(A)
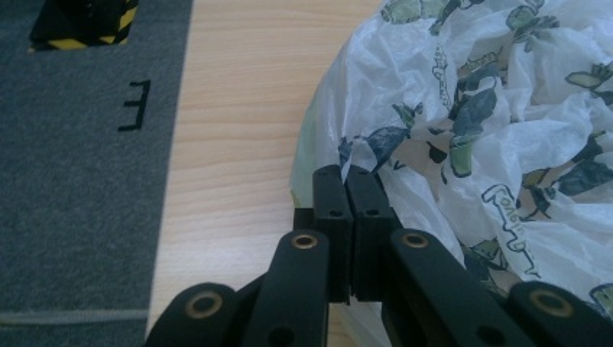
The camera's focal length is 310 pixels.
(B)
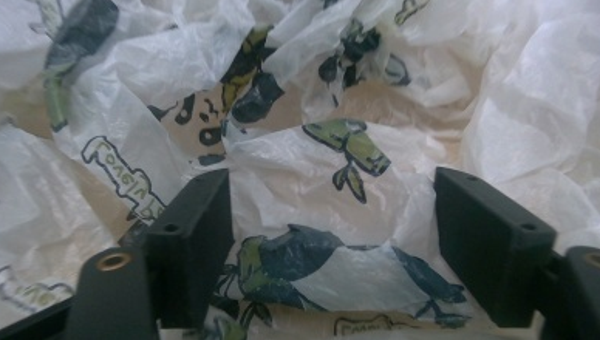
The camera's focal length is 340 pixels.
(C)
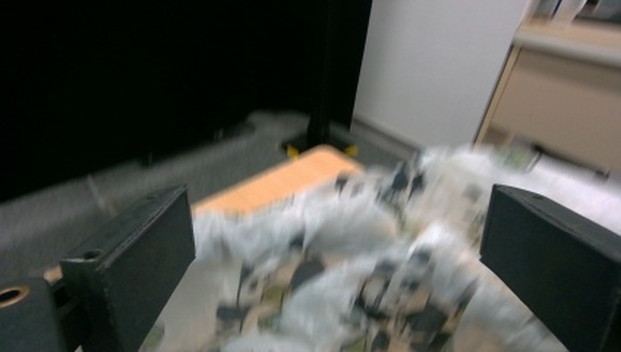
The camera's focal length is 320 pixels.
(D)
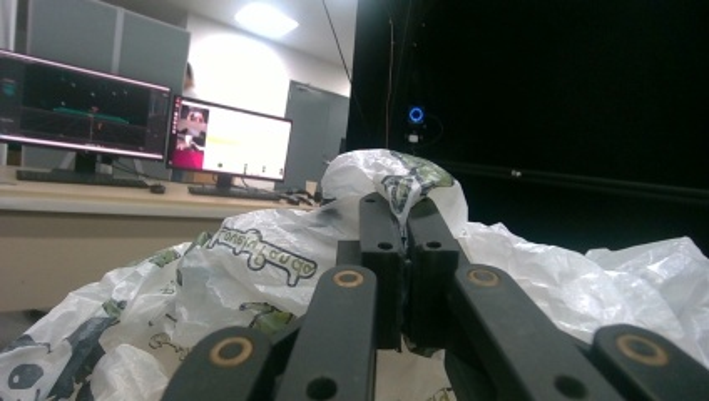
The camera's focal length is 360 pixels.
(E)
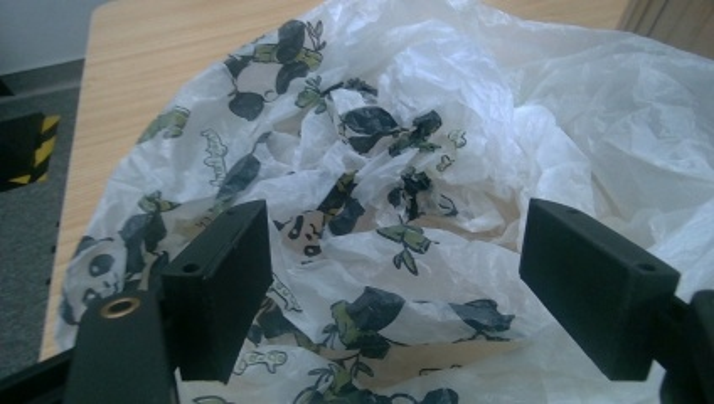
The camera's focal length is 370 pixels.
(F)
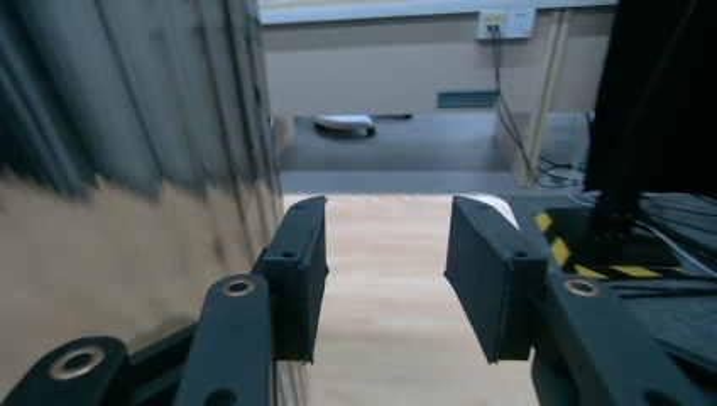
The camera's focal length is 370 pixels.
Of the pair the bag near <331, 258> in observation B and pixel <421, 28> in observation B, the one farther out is pixel <421, 28> in observation B.
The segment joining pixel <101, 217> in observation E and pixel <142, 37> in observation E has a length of 295 millimetres.
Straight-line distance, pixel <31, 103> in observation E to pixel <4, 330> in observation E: 903 millimetres.
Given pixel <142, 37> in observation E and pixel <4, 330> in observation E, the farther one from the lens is pixel <4, 330> in observation E.
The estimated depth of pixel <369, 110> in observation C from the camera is 1899 millimetres.
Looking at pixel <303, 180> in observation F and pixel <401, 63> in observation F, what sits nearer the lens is pixel <401, 63> in observation F.
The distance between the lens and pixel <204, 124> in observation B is 118 millimetres.
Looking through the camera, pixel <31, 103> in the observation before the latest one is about 1315 millimetres away.
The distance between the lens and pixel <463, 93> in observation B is 132 millimetres.
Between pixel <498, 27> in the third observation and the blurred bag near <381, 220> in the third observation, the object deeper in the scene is pixel <498, 27> in the third observation.
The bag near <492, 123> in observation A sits 139 millimetres from the camera.
